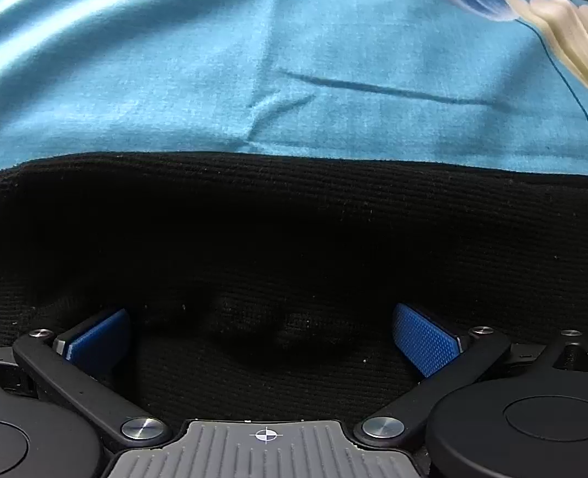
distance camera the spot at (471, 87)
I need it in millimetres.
Roughly 176mm.
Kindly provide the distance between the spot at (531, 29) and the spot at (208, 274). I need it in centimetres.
Somewhere around 23.4cm.
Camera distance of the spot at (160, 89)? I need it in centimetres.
About 17.0cm from the camera.
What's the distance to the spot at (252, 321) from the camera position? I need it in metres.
The spot at (252, 321) sits about 0.131m away.
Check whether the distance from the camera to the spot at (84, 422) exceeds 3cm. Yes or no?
yes
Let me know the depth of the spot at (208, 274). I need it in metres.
I'd say 0.132m.
